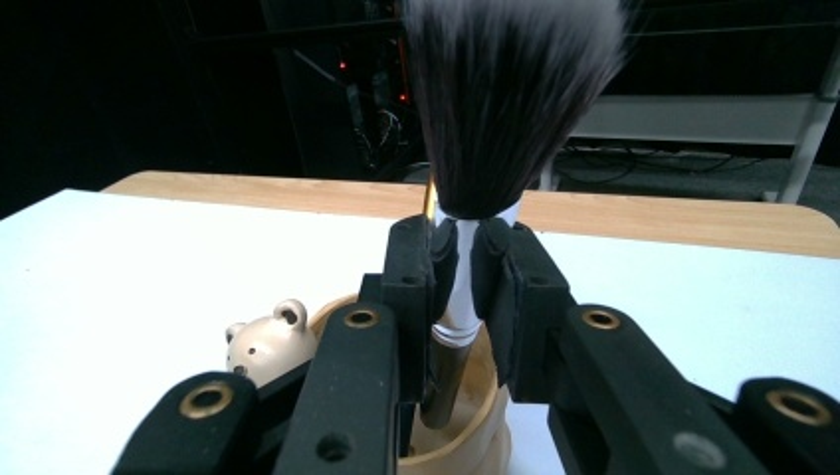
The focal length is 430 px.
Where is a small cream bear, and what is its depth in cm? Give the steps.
Pixel: (264, 343)
Opposite edges: (226, 365), (307, 325)
Span in pixels = sqrt((307 - 226)^2 + (365 - 325)^2) = 90 px
True span ≈ 2.4 cm
Distance = focal length * true span / span in pixels = 430 * 2.4 / 90 = 11.5 cm
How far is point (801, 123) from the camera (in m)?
1.210
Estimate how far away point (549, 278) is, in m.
0.078
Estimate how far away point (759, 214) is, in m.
0.330
